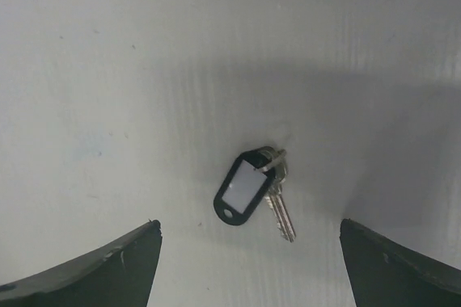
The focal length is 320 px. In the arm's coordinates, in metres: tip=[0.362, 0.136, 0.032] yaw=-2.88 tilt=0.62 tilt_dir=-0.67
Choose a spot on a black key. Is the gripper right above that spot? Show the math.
Black key: pixel (246, 187)
Spot straight below the gripper: (266, 210)
Gap right in the picture ≈ -0.011 m
Gap up in the picture ≈ 0.012 m
Picture right, in the arm's axes = (cos(yaw), sin(yaw)) = (cos(-2.88), sin(-2.88)) = (-0.966, -0.259)
Picture up, in the arm's axes = (-sin(yaw), cos(yaw)) = (0.259, -0.966)
Move = gap right × picture right + gap up × picture up = -0.011 × (-0.966, -0.259) + 0.012 × (0.259, -0.966) = (0.014, -0.009) m
New position = tip + move = (0.362, 0.136) + (0.014, -0.009) = (0.376, 0.127) m
Length of the move = √(0.014² + (-0.009)²) = 0.017 m
Lined up (within 0.02 m)? 0.017 < 0.02, so yes
